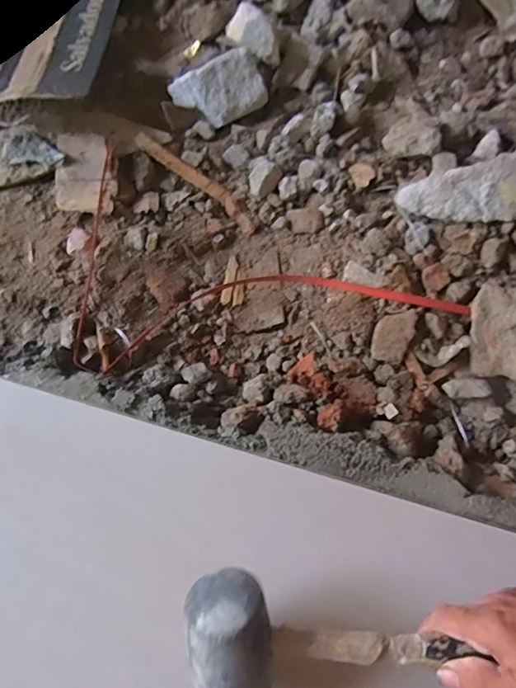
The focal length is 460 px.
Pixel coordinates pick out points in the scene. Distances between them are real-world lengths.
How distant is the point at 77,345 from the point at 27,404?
0.281 feet

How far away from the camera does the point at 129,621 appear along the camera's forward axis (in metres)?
0.391

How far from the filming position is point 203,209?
581 mm

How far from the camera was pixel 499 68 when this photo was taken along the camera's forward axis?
2.080 ft

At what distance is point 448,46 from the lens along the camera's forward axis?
63.9 cm

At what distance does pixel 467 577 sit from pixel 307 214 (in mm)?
412

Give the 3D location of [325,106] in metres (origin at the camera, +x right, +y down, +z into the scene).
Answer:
(0.087, -0.305, 0.591)

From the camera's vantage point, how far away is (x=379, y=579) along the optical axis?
380mm

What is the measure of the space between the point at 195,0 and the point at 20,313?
1.678ft

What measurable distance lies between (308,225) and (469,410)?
278 mm

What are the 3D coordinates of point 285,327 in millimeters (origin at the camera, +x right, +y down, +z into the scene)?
(31, -19, 519)

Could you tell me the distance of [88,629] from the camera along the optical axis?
0.388m

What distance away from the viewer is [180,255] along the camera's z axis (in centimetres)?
56.0

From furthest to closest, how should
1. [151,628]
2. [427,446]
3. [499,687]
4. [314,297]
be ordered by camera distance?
[314,297], [427,446], [151,628], [499,687]

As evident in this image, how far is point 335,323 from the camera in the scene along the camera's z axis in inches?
19.86

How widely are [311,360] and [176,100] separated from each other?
0.405 metres

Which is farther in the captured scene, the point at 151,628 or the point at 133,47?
the point at 133,47

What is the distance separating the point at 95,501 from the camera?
42.5 centimetres

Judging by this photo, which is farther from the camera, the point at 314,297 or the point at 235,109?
the point at 235,109

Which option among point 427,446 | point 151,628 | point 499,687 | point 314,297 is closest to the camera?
point 499,687

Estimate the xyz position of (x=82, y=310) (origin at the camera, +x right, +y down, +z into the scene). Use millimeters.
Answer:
(-199, -38, 519)

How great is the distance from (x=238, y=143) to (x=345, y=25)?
231 mm

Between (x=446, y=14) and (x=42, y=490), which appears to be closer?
(x=42, y=490)
